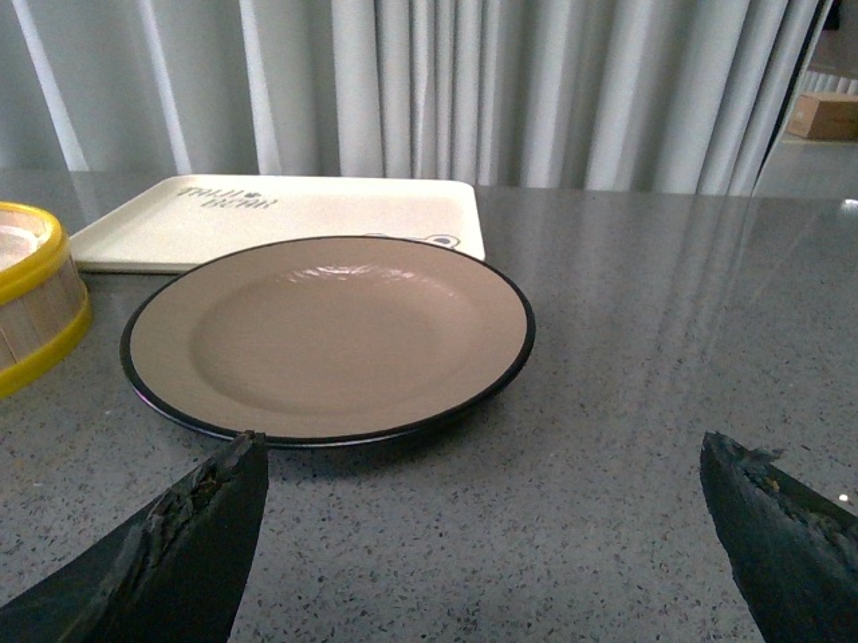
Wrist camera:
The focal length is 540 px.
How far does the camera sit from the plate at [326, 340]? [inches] Relative to the camera, the plate at [326, 340] sits at a depth of 13.4in.
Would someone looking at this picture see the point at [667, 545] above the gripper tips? No.
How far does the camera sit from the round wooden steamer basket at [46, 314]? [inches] Relative to the camera, the round wooden steamer basket sits at a depth of 13.1in.
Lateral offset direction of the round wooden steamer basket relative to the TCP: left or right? In the photo, the round wooden steamer basket is found to the left of the gripper.
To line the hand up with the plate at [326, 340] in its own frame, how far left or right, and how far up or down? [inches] Aligning the claw with the plate at [326, 340] in gripper coordinates takes 2.9in to the left and 4.2in down.
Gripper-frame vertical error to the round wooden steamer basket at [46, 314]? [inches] The TCP, moving up or down in the end effector's frame to center on the round wooden steamer basket at [46, 314], needs to go 3.5in down.
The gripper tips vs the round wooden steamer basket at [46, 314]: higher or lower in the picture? The gripper tips are lower in the picture.
